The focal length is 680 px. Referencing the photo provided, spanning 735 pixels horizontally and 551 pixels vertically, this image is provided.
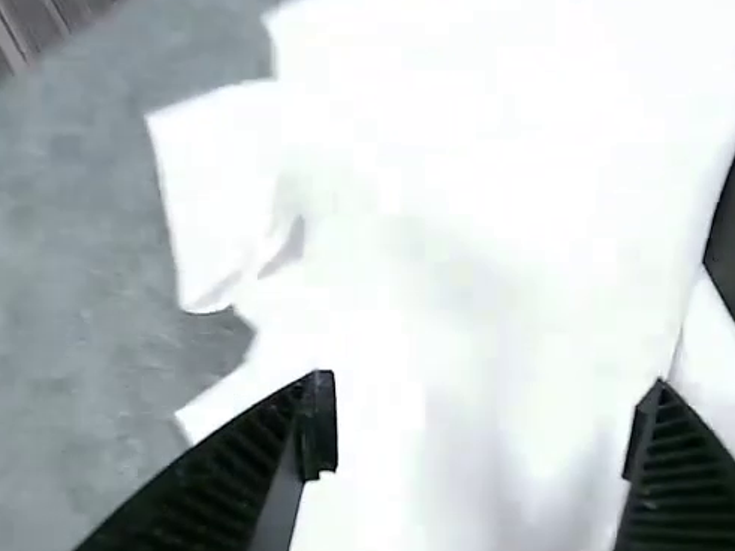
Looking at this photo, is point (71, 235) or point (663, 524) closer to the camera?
point (663, 524)

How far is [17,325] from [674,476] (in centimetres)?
20.6

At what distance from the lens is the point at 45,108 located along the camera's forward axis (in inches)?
9.20

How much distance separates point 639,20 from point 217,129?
0.429 feet

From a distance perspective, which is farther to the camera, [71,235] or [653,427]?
[71,235]

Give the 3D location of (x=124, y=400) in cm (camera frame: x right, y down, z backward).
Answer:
(-7.8, 4.0, -21.9)

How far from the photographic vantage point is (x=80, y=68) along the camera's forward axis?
0.23 metres

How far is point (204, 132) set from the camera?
22.2 centimetres

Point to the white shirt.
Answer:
(496, 196)

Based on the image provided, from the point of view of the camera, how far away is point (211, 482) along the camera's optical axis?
0.320 feet

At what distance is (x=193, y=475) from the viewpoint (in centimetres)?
9.8

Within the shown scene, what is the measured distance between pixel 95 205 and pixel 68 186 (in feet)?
0.04

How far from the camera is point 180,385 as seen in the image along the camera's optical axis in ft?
0.71

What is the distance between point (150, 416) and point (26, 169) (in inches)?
3.74

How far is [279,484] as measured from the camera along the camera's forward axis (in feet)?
0.34

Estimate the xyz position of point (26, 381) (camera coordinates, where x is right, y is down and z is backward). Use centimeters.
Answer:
(-11.2, 3.5, -22.3)

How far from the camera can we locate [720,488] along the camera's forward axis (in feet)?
0.31

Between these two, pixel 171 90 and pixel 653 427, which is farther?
pixel 171 90
